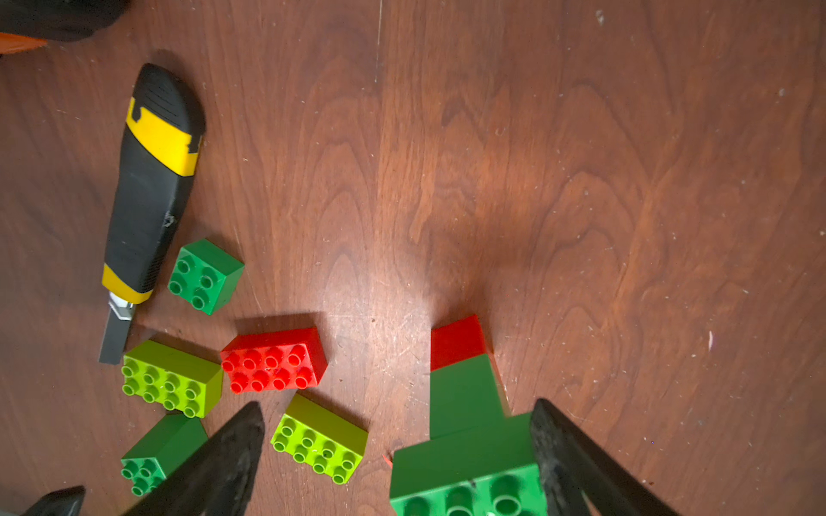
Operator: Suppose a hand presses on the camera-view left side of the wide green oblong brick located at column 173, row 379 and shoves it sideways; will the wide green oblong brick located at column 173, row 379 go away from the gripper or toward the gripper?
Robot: Toward the gripper
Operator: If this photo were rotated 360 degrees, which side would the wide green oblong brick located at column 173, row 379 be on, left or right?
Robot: Left
